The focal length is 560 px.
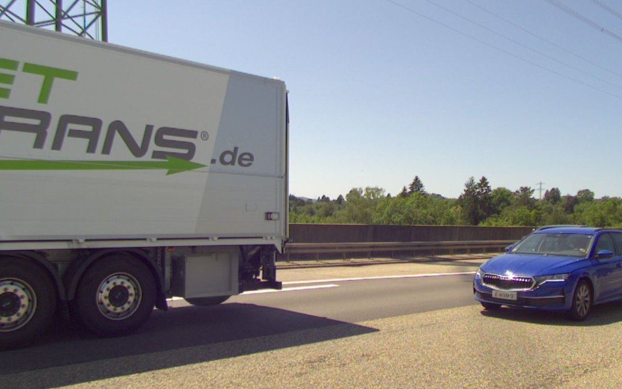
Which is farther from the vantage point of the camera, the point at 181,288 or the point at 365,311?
the point at 365,311

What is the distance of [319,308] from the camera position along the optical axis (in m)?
9.87

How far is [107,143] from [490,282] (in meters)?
6.29

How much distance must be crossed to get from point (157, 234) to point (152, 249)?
1.89 ft

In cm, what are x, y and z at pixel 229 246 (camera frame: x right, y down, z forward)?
(-129, 80, 901)

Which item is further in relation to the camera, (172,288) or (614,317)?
(614,317)

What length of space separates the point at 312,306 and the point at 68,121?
201 inches

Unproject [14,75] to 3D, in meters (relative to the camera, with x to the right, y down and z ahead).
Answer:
(-3.37, -1.30, 6.52)

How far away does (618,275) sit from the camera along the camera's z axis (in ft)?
31.5

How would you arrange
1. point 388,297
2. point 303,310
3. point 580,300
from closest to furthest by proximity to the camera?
1. point 580,300
2. point 303,310
3. point 388,297

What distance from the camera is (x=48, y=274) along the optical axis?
820 centimetres

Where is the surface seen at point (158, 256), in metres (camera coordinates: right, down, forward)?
(-2.22, 0.87, 8.21)

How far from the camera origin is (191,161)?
7933 mm

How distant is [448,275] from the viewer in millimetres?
16335

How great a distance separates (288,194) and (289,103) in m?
1.41

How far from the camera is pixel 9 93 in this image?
6.48 m

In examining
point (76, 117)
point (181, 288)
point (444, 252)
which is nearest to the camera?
point (76, 117)

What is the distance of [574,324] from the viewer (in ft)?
27.4

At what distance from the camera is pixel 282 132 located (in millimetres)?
8996

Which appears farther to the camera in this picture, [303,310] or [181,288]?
[303,310]

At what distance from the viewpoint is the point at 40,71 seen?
264 inches

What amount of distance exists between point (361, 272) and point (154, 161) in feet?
35.0

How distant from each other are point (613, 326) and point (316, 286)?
640 cm
